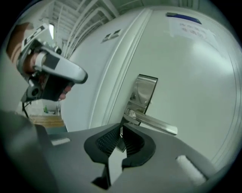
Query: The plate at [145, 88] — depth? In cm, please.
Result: approx. 17.0 centimeters
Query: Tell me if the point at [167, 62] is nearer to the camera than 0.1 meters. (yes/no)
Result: no
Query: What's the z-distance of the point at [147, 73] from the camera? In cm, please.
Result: approx. 17.9 centimeters
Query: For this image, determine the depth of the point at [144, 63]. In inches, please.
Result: approx. 7.5 inches
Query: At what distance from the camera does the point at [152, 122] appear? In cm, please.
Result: approx. 11.3 centimeters
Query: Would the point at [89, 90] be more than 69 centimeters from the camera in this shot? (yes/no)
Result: no
